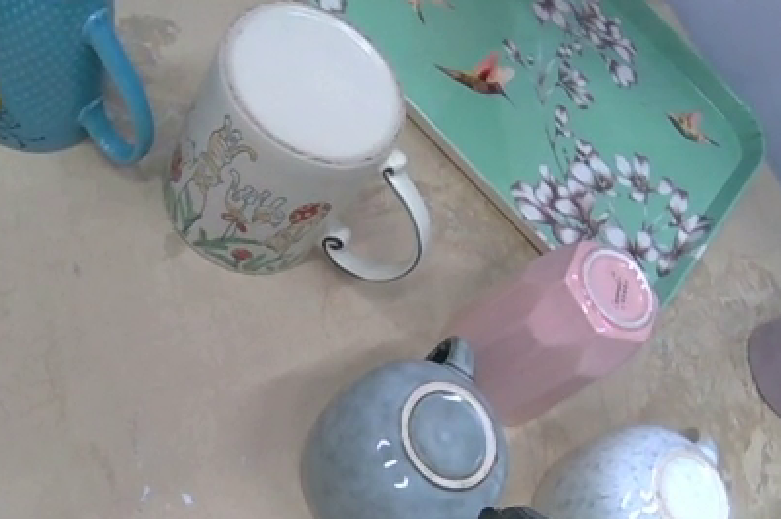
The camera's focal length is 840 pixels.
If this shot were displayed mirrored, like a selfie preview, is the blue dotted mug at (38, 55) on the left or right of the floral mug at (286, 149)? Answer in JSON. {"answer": "right"}
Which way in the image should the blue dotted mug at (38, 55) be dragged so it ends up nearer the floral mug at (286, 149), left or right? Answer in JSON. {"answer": "right"}
